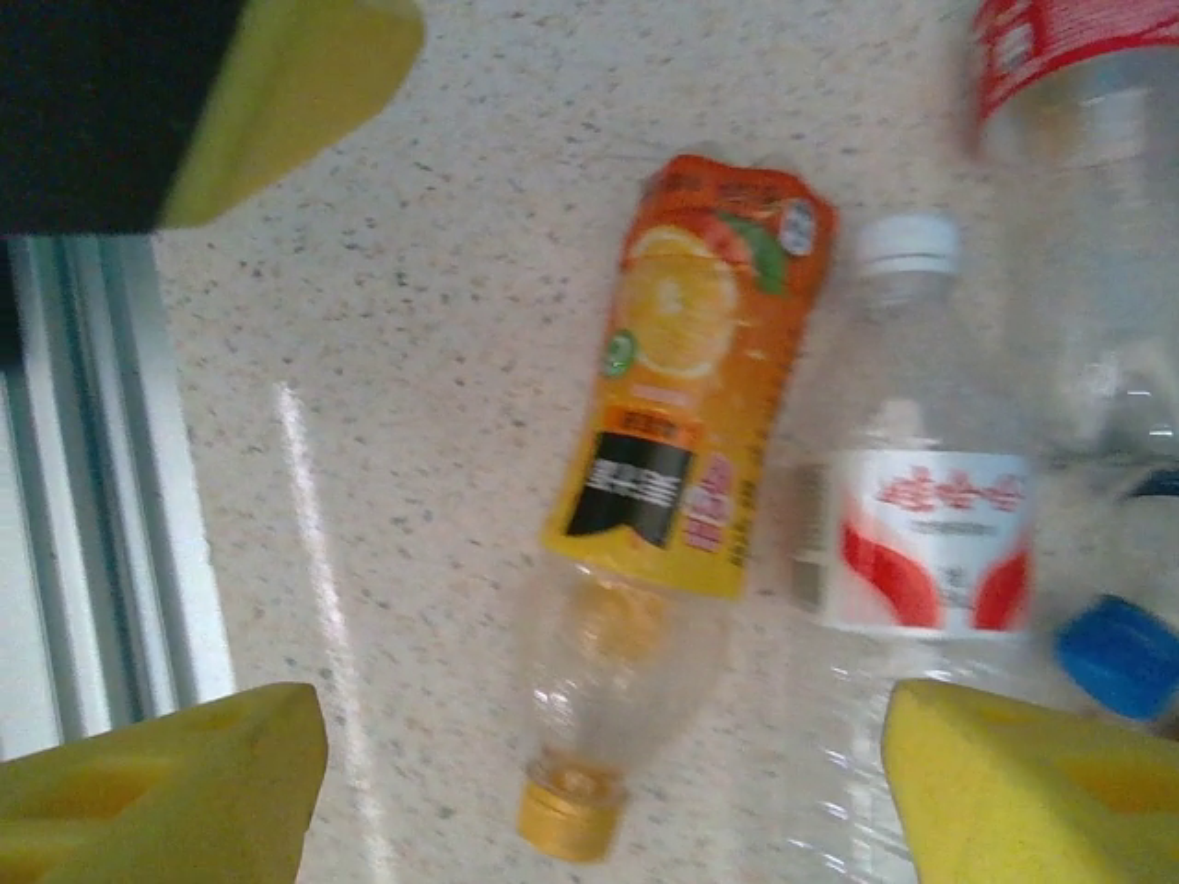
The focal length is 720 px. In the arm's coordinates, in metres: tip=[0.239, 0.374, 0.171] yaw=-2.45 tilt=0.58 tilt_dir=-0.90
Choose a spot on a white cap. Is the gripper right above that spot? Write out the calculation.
White cap: pixel (898, 244)
Going straight down, the gripper lands at: (595, 621)
Offset right in the picture ≈ 0.090 m
Offset up in the picture ≈ 0.107 m
Picture right, in the arm's axes = (cos(yaw), sin(yaw)) = (cos(-2.45), sin(-2.45)) = (-0.770, -0.638)
Picture up, in the arm's axes = (-sin(yaw), cos(yaw)) = (0.638, -0.770)
Move = offset right × picture right + offset up × picture up = 0.090 × (-0.770, -0.638) + 0.107 × (0.638, -0.770) = (-0.001, -0.140) m
Goal = tip + move = (0.239, 0.374) + (-0.001, -0.140) = (0.238, 0.234) m
Distance to move = √((-0.001)² + (-0.140)²) = 0.140 m
Lined up (within 0.02 m)? 0.140 ≥ 0.02, so no
